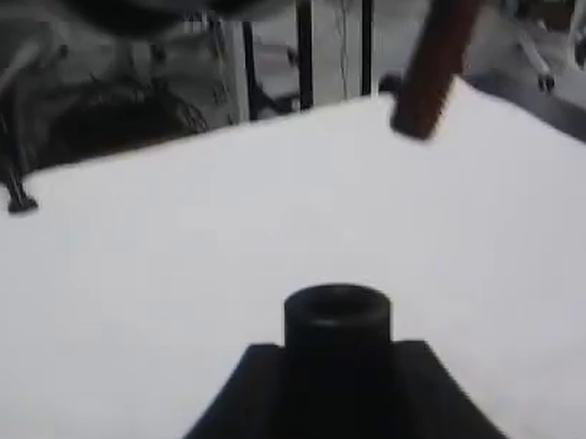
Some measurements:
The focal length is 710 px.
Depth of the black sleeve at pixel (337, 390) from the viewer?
10 cm.
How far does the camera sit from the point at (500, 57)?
290 cm.
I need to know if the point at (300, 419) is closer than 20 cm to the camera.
Yes.
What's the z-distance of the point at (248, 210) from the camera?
57 cm.
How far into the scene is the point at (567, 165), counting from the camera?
63 cm.
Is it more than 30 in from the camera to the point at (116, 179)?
No.
